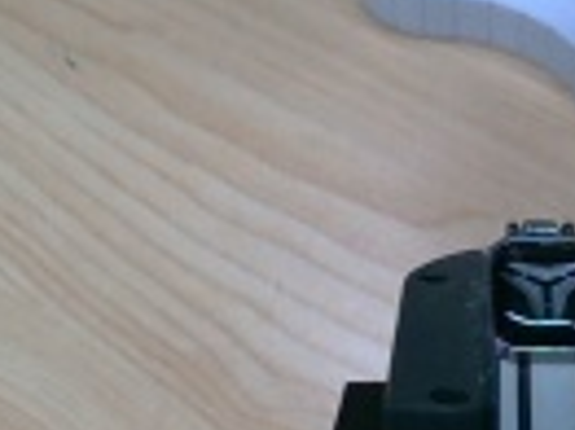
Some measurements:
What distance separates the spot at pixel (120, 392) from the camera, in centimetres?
22.7 cm

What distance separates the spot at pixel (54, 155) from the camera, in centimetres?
28.4 cm

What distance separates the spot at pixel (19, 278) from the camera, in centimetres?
25.7 cm

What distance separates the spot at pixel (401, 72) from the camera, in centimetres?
28.2 cm

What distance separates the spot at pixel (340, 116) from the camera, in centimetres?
27.4 cm

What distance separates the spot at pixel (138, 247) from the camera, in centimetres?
25.6 cm

